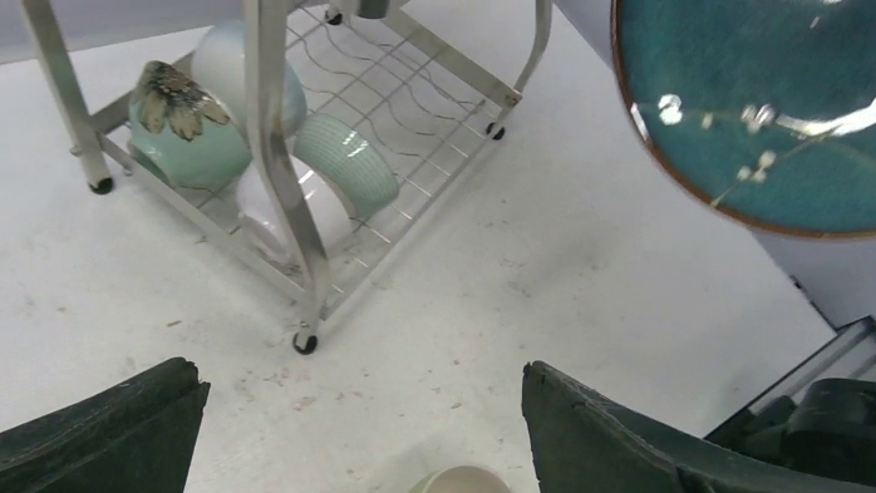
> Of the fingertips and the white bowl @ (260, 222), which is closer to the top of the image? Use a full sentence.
The white bowl @ (260, 222) is nearer the top of the image than the fingertips.
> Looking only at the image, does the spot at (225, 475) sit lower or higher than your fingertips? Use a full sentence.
The spot at (225, 475) is lower in the image.
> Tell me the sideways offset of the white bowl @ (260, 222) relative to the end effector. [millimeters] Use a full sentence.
The arm's lateral step to align the jaws with the white bowl @ (260, 222) is 93 mm to the left.
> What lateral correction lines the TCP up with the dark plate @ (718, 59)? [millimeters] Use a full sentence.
The lateral shift required before the jaws line up with the dark plate is 163 mm to the right.
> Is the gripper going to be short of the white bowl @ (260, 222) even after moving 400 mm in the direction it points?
No
